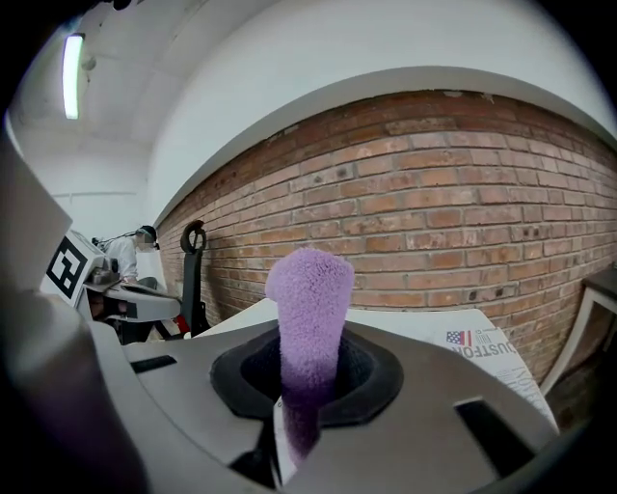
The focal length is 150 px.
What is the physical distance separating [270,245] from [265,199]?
0.653ft

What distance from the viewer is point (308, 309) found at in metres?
0.063

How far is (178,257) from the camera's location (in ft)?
4.069

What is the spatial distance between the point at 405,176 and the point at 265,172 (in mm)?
530

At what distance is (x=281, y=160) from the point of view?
0.532 m

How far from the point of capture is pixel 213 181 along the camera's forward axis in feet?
2.536

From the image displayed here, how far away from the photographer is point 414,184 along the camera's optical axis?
1.140ft

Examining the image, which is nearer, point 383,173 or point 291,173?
point 383,173

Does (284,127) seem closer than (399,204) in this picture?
No

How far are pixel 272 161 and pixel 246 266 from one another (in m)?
0.507

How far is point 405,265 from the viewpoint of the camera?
1.258 feet

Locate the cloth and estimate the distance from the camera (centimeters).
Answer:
(309, 299), 6.4 centimeters

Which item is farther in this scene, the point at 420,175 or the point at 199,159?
the point at 199,159

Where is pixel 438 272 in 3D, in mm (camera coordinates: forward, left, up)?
(339, -373, -78)

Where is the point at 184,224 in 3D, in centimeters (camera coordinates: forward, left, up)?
(107.0, 112.9, 19.4)

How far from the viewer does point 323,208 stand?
0.479m

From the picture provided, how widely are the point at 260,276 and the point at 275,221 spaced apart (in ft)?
0.880

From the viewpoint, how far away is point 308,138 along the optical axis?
47.2cm
